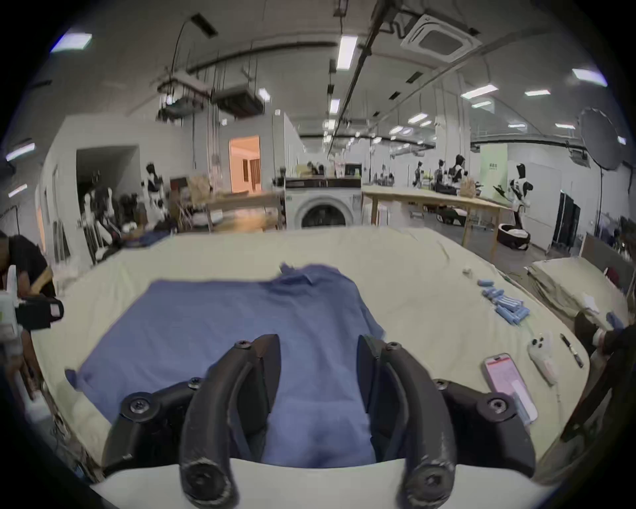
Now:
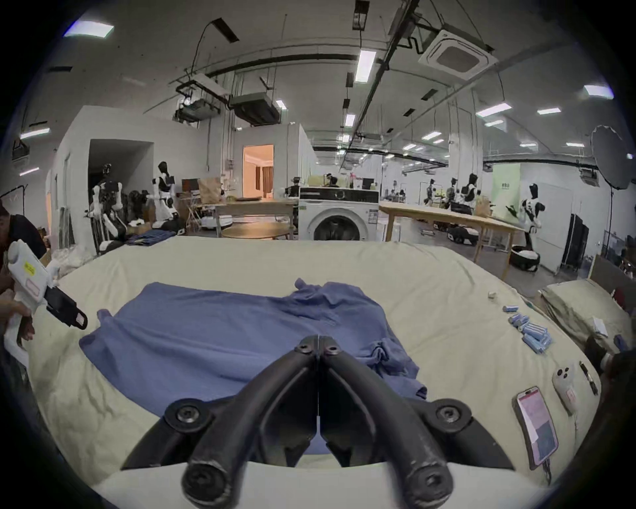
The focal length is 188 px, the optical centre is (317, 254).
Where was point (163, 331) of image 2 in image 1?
[170, 318]
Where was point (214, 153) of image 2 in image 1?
[200, 150]
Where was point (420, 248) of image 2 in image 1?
[400, 230]
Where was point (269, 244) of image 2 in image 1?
[258, 235]
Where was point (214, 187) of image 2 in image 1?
[202, 184]
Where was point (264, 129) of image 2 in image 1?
[248, 121]
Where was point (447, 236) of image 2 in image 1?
[436, 217]
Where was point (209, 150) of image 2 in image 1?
[195, 147]
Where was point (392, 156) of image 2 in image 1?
[379, 140]
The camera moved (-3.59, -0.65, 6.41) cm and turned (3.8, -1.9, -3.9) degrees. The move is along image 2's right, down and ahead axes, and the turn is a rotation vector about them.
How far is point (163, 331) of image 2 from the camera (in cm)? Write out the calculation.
In image 1: (170, 318)
Lens distortion: too large to triangulate
Estimated depth ≈ 27.2 cm
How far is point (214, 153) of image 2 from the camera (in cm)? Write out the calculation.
In image 1: (200, 150)
Lens distortion: too large to triangulate
Estimated depth ≈ 493.7 cm
